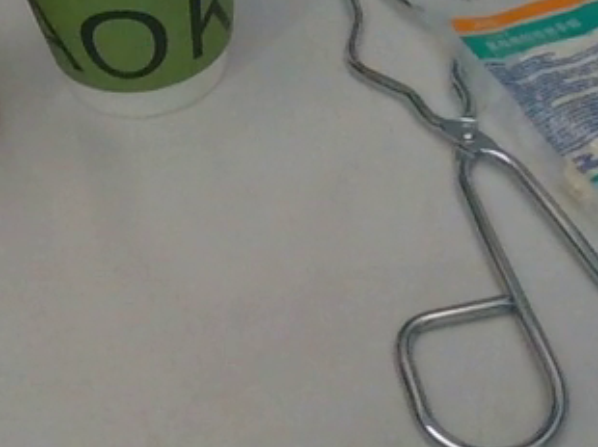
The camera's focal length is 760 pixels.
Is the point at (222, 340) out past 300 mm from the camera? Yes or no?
no
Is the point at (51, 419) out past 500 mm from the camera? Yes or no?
no
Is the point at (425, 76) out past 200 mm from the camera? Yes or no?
yes
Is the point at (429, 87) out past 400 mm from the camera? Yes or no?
no
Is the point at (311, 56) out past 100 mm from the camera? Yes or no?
yes
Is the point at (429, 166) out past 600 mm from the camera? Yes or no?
no
